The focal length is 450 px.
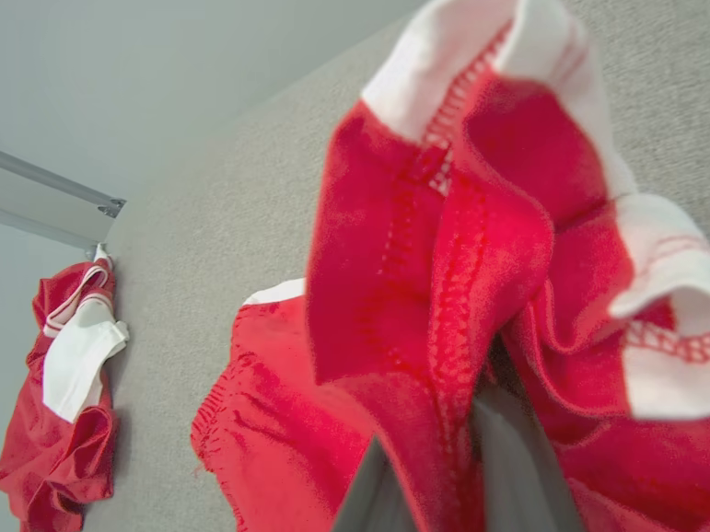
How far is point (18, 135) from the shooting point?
0.977 m

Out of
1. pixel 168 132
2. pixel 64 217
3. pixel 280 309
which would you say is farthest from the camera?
pixel 64 217

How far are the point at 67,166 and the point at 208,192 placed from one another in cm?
80.8

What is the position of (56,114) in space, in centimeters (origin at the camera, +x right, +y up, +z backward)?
(-51.8, 26.6, -90.9)

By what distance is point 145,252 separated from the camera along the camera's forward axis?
0.469m

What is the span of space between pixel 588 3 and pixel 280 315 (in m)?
0.206

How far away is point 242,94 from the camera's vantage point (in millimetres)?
810

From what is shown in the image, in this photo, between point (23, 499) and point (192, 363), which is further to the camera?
point (23, 499)

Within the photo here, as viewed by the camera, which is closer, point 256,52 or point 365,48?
point 365,48

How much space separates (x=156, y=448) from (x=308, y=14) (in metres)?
0.567

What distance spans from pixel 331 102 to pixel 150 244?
0.242 m

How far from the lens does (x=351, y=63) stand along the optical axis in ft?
1.077

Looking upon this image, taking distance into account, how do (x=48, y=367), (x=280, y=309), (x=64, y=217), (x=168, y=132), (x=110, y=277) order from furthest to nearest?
(x=64, y=217), (x=168, y=132), (x=110, y=277), (x=48, y=367), (x=280, y=309)

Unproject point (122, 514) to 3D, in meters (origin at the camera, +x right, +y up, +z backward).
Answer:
(-0.171, -0.185, -0.360)

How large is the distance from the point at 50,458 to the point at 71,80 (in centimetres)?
64.5

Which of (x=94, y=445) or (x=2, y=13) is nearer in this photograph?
(x=94, y=445)

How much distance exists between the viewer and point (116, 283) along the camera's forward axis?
504 millimetres

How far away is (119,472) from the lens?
1.231 ft

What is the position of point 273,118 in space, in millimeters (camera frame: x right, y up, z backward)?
(-61, 115, -379)

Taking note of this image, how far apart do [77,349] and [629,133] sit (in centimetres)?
43.4

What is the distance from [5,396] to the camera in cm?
95.3

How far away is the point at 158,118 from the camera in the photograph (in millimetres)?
892

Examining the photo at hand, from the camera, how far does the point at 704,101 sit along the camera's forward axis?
143 millimetres
